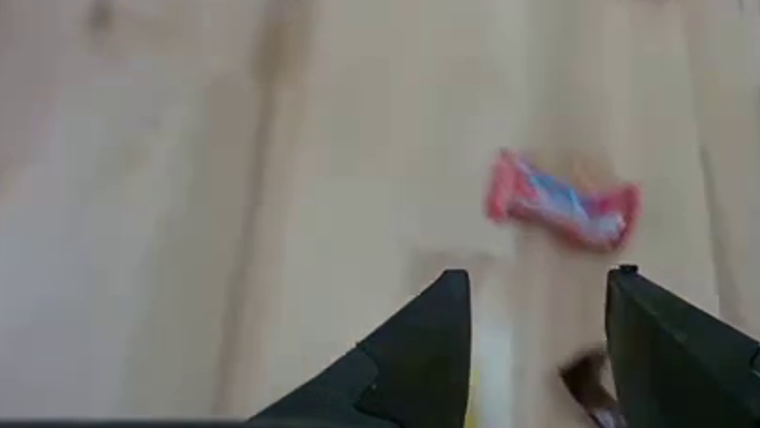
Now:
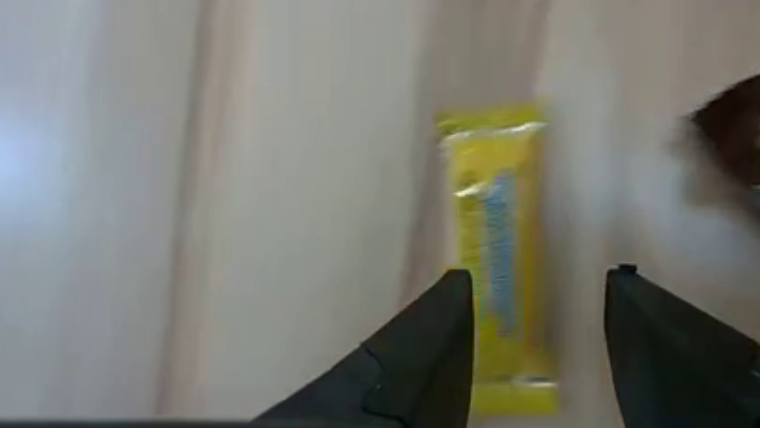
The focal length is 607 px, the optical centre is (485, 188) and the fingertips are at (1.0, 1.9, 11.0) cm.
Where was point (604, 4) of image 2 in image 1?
[508, 294]
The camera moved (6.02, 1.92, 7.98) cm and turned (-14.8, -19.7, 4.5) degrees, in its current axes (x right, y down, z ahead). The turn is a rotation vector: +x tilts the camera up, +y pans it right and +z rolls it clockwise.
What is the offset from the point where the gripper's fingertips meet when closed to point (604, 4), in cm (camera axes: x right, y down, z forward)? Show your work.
Match in image 1: (508, 294)
Lens distortion: small
With the camera's turn undone = (508, 294) rotated by (14.8, 19.7, -4.5) degrees = (731, 126)
Disparity in x = 731 - 604 = 127 px
Pixels from centre = 731 - 485 = 246 px
Depth = (focal length × move right - pixels from centre × move ahead) / disparity = (607 × 6.02 - 246 × 7.98) / 127 = (3654.14 - 1963.08) / 127 = 1691.06 / 127 = 13.3 cm
Right of the camera = (x - centre x) × depth / focal length = (604 - 485) × 13.3 / 607 = 2.6 cm
Down from the camera = (y - centre y) × depth / focal length = (4 - 188) × 13.3 / 607 = -4.0 cm
Offset = (right, down, depth) - fingertips = (2.6, -4.0, 13.3) - (1.0, 1.9, 11.0) = (1.6, -5.9, 2.3) cm
Between the fingers? no
